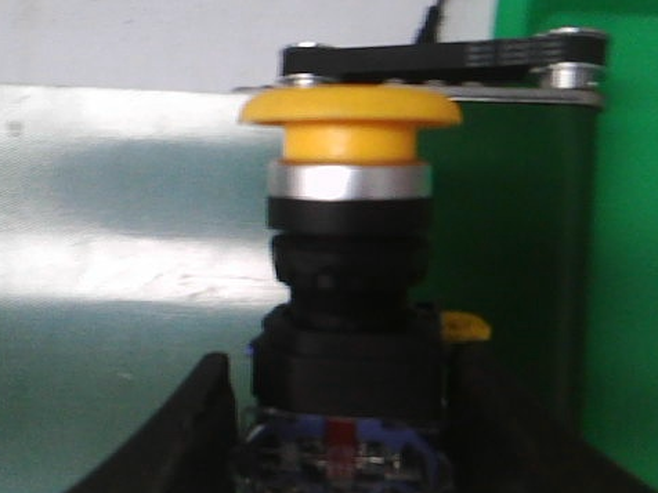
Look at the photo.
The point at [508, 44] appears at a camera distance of 23.8 cm.
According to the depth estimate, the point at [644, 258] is 29.7 cm from the camera.
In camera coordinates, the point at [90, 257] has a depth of 22.0 cm.
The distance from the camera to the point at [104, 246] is 22.0 cm.
